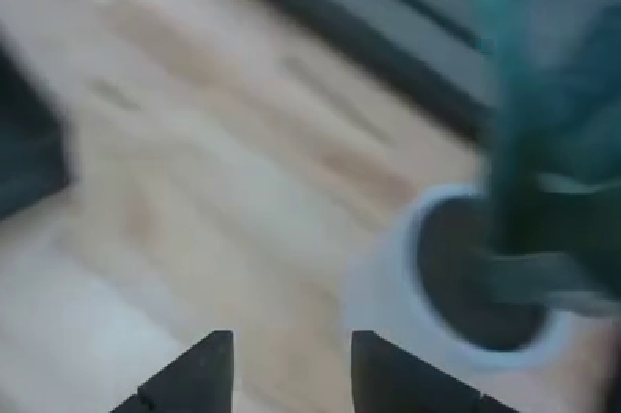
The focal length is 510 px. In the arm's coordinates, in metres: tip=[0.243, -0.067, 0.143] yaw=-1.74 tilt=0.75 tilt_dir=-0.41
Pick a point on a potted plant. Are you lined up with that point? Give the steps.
Potted plant: at (557, 212)
Where the gripper would land, going straight down: (193, 410)
Offset right in the picture: about 0.082 m
Offset up in the picture: about 0.042 m
Picture right, in the arm's axes = (cos(yaw), sin(yaw)) = (cos(-1.74), sin(-1.74)) = (-0.168, -0.986)
Picture up, in the arm's axes = (-sin(yaw), cos(yaw)) = (0.986, -0.168)
Move = offset right * picture right + offset up * picture up = 0.082 * (-0.168, -0.986) + 0.042 * (0.986, -0.168) = (0.028, -0.088) m
Goal = tip + move = (0.243, -0.067) + (0.028, -0.088) = (0.271, -0.155) m
Length of the move = sqrt(0.028^2 + (-0.088)^2) = 0.092 m
Lined up (within 0.02 m)? 0.092 >= 0.02, so no
